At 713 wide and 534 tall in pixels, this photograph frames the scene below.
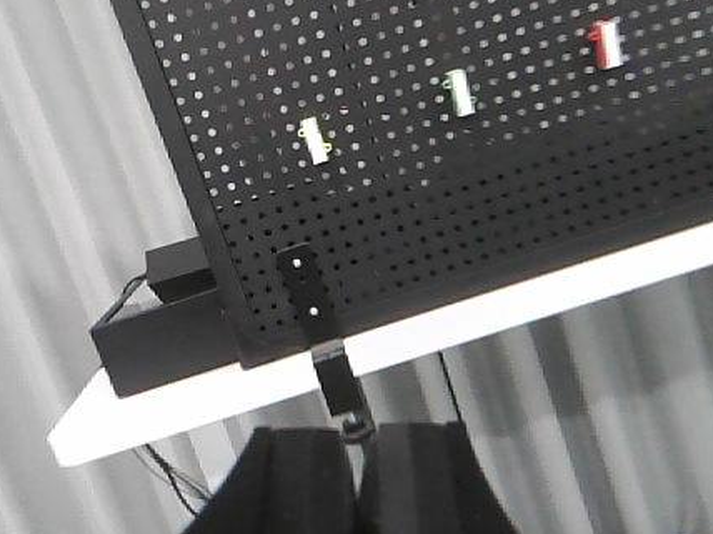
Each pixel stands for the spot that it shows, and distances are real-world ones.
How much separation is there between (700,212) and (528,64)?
0.199 meters

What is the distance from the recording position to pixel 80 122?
4.600 ft

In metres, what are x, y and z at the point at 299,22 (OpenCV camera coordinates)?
(-0.046, -0.197, 0.663)

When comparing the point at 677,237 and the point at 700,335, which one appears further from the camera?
the point at 700,335

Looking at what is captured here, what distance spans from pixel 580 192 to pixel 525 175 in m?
0.051

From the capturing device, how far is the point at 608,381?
4.778 feet

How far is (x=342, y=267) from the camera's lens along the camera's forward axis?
0.709m

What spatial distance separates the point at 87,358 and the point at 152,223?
26.7cm

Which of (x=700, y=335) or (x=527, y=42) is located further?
(x=700, y=335)

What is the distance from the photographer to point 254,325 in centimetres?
71.4

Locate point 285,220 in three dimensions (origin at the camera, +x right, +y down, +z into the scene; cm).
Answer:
(-6.0, -4.0, 69.8)

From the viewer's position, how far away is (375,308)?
71.8 centimetres

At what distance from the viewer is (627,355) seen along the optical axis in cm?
149.4

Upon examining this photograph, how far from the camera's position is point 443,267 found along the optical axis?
0.714 metres

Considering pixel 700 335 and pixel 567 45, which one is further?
pixel 700 335

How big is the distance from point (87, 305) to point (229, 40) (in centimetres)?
91.5

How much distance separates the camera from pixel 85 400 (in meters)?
0.788

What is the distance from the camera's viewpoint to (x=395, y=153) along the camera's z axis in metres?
0.689

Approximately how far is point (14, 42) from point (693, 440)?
53.37 inches

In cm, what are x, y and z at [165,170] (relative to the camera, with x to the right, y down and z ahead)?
(-31.8, -16.2, 137.9)

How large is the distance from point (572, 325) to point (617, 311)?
0.323ft
